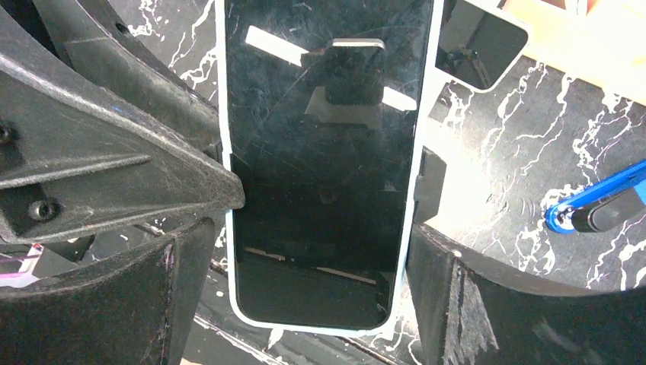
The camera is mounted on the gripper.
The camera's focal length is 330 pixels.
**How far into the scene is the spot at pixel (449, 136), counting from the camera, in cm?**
approx. 41.1 centimeters

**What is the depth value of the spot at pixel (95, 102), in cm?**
approx. 10.4 centimeters

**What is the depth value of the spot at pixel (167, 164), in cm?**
approx. 11.6 centimeters

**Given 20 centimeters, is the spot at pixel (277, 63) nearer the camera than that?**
yes

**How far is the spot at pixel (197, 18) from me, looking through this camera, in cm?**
approx. 44.3 centimeters

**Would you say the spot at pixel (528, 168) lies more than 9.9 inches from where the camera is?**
yes

